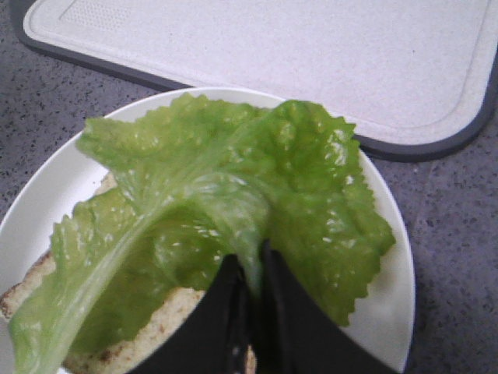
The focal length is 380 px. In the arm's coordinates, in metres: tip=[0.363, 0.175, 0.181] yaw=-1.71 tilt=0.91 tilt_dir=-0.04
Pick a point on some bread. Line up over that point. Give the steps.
Bread: at (121, 356)
Where the gripper would land: (276, 323)
Gap right in the image ≈ -0.059 m
Gap up in the image ≈ -0.014 m
Image right, in the arm's axes = (cos(yaw), sin(yaw)) = (cos(-1.71), sin(-1.71)) = (-0.139, -0.990)
Image up, in the arm's axes = (-sin(yaw), cos(yaw)) = (0.990, -0.139)
Move = gap right × image right + gap up × image up = -0.059 × (-0.139, -0.990) + (-0.014) × (0.990, -0.139) = (-0.006, 0.060) m
Target = tip + move = (0.363, 0.175) + (-0.006, 0.060) = (0.357, 0.235) m
Length of the move = √((-0.006)² + 0.060²) = 0.060 m
Lined up already (within 0.02 m)? 0.060 ≥ 0.02, so no
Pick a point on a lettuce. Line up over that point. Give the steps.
Lettuce: at (216, 177)
Where the gripper would land: (276, 323)
Gap right in the image ≈ -0.012 m
Gap up in the image ≈ 0.034 m
Image right, in the arm's axes = (cos(yaw), sin(yaw)) = (cos(-1.71), sin(-1.71)) = (-0.139, -0.990)
Image up, in the arm's axes = (-sin(yaw), cos(yaw)) = (0.990, -0.139)
Move = gap right × image right + gap up × image up = -0.012 × (-0.139, -0.990) + 0.034 × (0.990, -0.139) = (0.035, 0.007) m
Target = tip + move = (0.363, 0.175) + (0.035, 0.007) = (0.398, 0.182) m
Length of the move = √(0.035² + 0.007²) = 0.036 m
Lined up already (within 0.02 m)? 0.036 ≥ 0.02, so no
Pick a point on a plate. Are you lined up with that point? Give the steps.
Plate: at (70, 177)
Where the gripper would land: (276, 323)
Gap right in the image ≈ -0.103 m
Gap up in the image ≈ 0.074 m
Image right, in the arm's axes = (cos(yaw), sin(yaw)) = (cos(-1.71), sin(-1.71)) = (-0.139, -0.990)
Image up, in the arm's axes = (-sin(yaw), cos(yaw)) = (0.990, -0.139)
Move = gap right × image right + gap up × image up = -0.103 × (-0.139, -0.990) + 0.074 × (0.990, -0.139) = (0.088, 0.092) m
Target = tip + move = (0.363, 0.175) + (0.088, 0.092) = (0.451, 0.267) m
Length of the move = √(0.088² + 0.092²) = 0.127 m
Lined up (within 0.02 m)? 0.127 ≥ 0.02, so no
